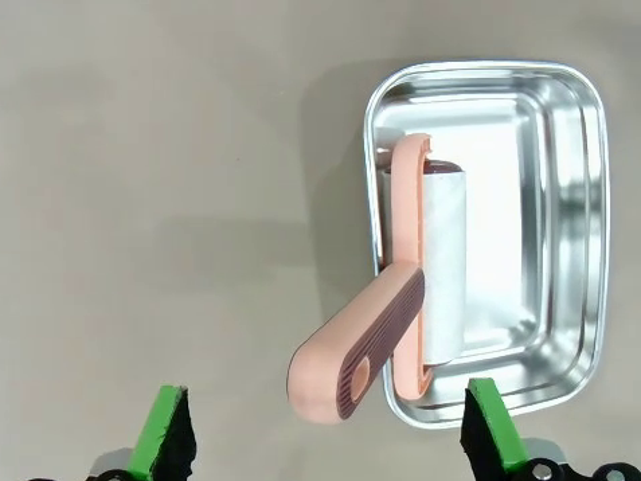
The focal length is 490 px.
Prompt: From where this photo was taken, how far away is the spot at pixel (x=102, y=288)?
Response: 10.8 inches

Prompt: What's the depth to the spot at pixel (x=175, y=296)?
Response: 10.9 inches

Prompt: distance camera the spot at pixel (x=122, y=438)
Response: 11.5 inches

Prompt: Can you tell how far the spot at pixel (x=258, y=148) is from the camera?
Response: 10.4 inches

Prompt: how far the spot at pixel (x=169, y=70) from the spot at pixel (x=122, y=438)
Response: 9.3 inches

